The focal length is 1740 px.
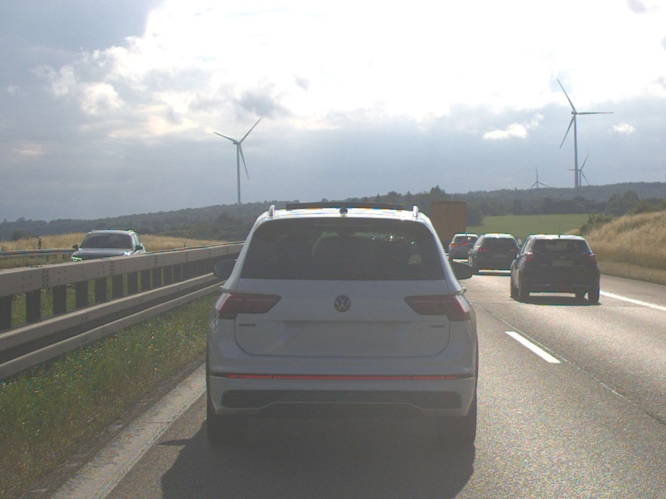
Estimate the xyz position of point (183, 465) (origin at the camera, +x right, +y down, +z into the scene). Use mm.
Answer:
(-947, 1358, 11048)

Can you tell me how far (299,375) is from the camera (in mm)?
10709

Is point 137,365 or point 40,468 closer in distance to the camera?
point 40,468

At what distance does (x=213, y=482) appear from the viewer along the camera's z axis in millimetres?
10532

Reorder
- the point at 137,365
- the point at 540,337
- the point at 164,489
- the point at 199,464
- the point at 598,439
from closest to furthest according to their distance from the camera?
the point at 164,489
the point at 199,464
the point at 598,439
the point at 137,365
the point at 540,337

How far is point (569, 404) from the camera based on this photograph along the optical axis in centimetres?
1503

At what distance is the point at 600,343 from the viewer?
75.0ft

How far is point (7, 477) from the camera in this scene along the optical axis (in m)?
9.71

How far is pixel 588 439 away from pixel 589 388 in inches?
157

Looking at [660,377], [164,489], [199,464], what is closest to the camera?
[164,489]

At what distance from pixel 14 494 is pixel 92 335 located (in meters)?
5.49

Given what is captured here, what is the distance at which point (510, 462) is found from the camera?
11187 millimetres

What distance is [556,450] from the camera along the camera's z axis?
11.9 metres

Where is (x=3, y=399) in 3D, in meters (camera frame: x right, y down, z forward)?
(-2.16, 0.98, 11.46)

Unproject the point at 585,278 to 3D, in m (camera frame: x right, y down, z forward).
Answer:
(5.39, 0.62, 37.02)

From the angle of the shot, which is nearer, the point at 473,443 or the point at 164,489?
the point at 164,489

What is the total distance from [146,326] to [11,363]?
21.9ft

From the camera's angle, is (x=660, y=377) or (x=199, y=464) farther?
(x=660, y=377)

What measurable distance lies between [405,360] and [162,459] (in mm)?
1848

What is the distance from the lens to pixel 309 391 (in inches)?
421

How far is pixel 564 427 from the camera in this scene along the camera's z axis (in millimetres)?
13391

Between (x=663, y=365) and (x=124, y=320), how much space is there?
6.06 m

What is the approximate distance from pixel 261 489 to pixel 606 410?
4.91 m
